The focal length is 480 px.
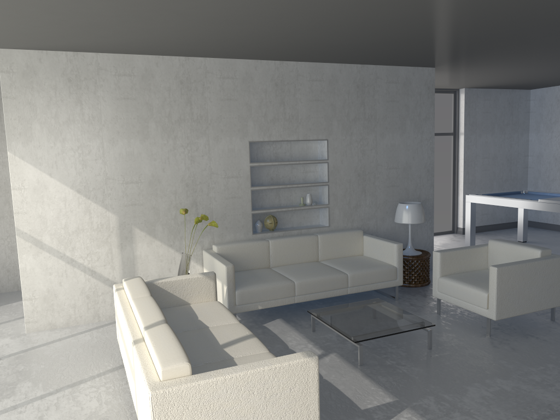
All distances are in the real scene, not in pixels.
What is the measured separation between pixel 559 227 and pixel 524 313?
530 cm

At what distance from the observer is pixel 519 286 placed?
396 cm

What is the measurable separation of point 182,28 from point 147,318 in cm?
215

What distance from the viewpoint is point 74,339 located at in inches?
166

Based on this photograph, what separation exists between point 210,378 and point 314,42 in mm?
3115

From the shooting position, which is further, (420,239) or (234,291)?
(420,239)

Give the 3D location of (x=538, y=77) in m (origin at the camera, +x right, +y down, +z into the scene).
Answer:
(3.81, -1.95, 7.14)

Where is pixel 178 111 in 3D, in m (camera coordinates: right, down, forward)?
(-0.99, -0.96, 4.72)

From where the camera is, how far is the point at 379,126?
18.5 ft

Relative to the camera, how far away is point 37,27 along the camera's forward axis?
3453mm

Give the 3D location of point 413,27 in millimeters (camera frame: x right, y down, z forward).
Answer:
(1051, -1440, 3828)

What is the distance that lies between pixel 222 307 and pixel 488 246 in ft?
8.66

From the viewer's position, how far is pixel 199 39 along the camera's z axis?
400 cm

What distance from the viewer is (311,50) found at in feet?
15.1

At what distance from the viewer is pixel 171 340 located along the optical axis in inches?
94.7

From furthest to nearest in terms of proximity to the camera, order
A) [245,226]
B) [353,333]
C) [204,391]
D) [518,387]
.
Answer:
1. [245,226]
2. [353,333]
3. [518,387]
4. [204,391]

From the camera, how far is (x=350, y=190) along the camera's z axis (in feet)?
18.3

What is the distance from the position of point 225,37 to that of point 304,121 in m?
1.56

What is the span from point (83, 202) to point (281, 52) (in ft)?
7.66

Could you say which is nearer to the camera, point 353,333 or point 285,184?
point 353,333

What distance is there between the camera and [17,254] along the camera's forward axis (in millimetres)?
5762

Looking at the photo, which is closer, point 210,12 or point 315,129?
point 210,12

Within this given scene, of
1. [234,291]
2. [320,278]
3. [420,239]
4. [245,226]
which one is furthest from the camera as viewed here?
[420,239]
